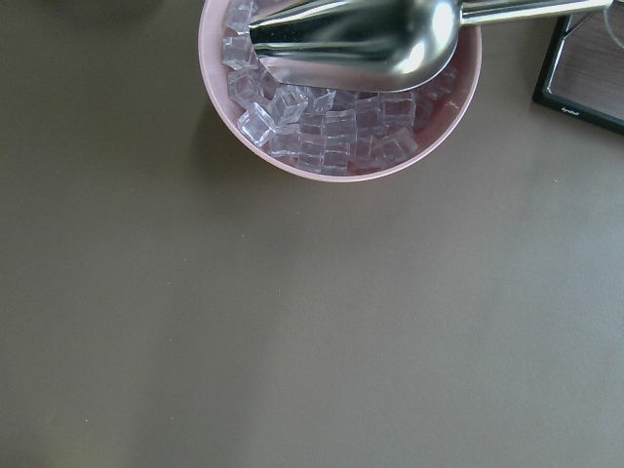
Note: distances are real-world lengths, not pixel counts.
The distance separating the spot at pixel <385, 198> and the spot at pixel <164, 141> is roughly 203 mm.
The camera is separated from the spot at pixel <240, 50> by 339 mm.
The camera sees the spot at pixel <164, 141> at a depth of 401 mm.
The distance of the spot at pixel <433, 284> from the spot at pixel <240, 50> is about 249 mm.
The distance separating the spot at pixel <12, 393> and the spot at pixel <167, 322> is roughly 141 mm.
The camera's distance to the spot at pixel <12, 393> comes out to 377 mm.
